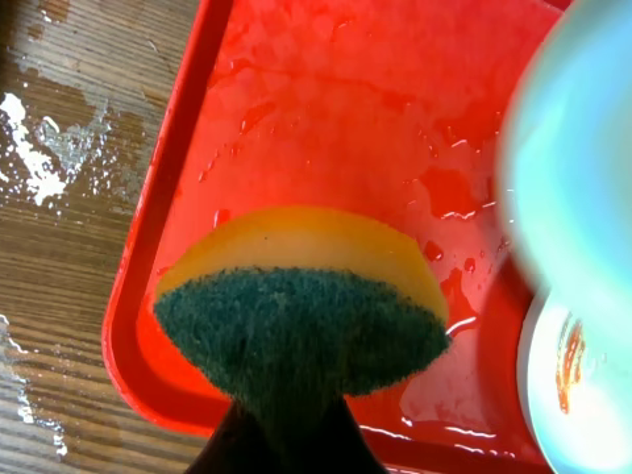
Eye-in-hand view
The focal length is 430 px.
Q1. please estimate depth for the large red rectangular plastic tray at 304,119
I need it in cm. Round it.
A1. Approx. 23 cm

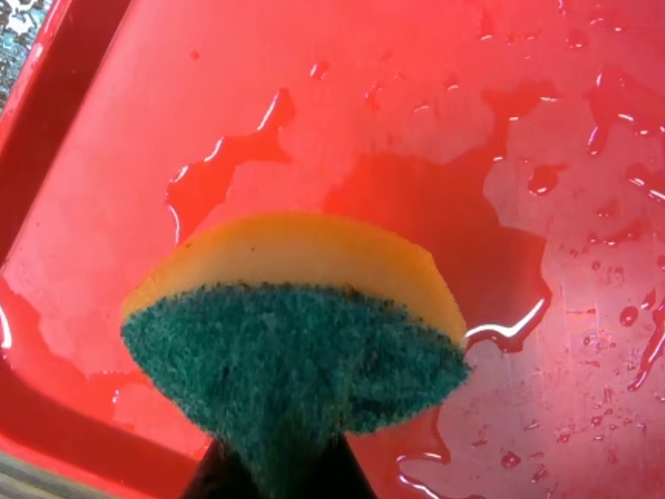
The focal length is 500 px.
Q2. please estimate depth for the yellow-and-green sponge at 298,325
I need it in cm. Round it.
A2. Approx. 7 cm

